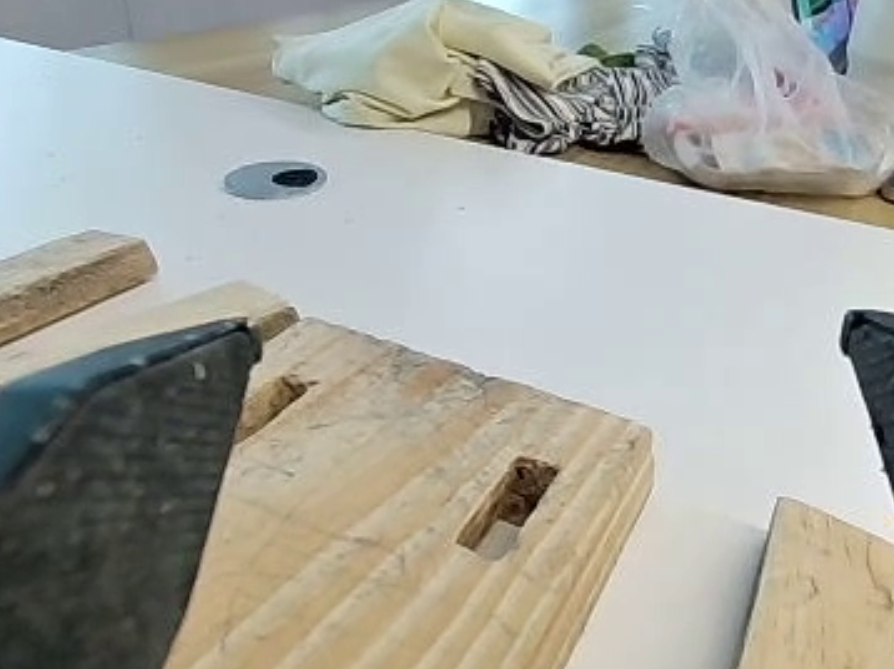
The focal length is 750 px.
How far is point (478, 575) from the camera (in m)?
0.174
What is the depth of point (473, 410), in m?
0.229
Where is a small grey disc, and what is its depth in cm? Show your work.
Position in the image: (260, 180)
Edge pixels: (225, 179), (325, 179)
Size in the image = 325 - 225 = 100 px
True size: about 5.9 cm
Depth = focal length * true size / size in the image = 750 * 5.9 / 100 = 44.2 cm
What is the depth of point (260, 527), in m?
0.183
